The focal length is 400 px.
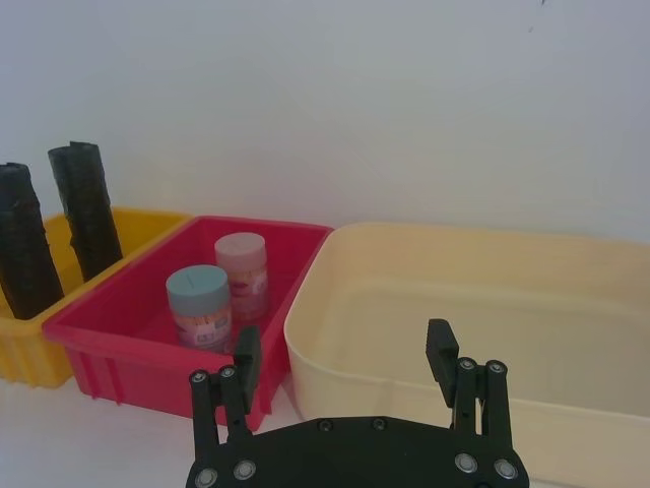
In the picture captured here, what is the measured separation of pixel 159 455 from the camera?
0.913 feet

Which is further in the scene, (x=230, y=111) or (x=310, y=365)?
(x=230, y=111)

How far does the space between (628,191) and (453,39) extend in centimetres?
26.6

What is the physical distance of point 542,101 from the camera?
436 mm

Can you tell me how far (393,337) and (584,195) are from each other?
28.8 cm

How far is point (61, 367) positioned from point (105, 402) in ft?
0.163

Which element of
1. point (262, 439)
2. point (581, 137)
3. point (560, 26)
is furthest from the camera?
point (581, 137)

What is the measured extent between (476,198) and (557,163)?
0.313 feet

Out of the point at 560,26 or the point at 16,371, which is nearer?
the point at 16,371

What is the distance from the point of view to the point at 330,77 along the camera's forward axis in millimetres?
468

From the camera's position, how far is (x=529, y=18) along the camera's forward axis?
408mm

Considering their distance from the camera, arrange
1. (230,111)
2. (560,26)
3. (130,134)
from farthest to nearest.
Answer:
(130,134) → (230,111) → (560,26)

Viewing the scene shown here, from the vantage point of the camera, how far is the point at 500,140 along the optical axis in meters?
0.461

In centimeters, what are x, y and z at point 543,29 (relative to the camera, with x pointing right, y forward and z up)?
(22.6, 41.0, 22.0)

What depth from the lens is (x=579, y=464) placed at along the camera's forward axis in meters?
0.232

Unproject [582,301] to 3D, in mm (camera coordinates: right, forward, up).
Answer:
(288, 444, -65)

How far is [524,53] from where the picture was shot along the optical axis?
421mm

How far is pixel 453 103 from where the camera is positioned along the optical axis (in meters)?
0.454

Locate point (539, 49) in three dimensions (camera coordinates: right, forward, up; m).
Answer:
(0.226, 0.417, 0.204)

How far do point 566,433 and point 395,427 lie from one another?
0.168 metres

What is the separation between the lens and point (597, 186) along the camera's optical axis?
0.460 metres

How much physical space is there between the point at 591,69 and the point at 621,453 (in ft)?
1.232

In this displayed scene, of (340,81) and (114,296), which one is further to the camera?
(340,81)
